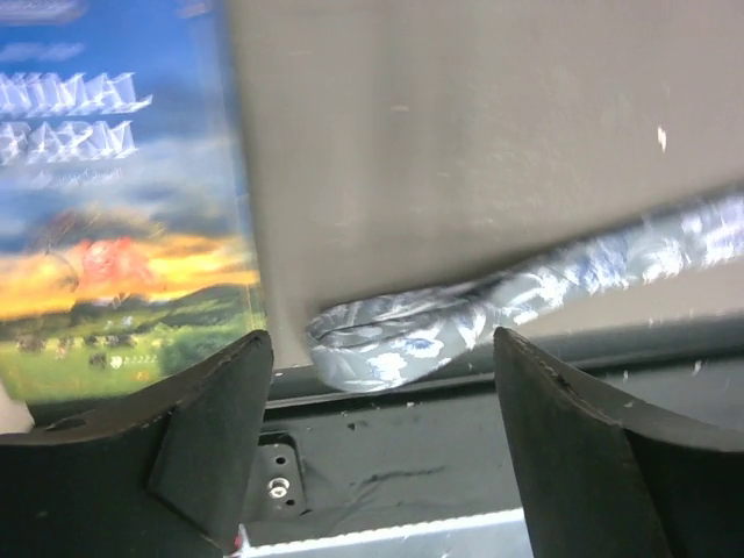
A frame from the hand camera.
The separation between the fingertips and the Animal Farm book measures 6 inches.
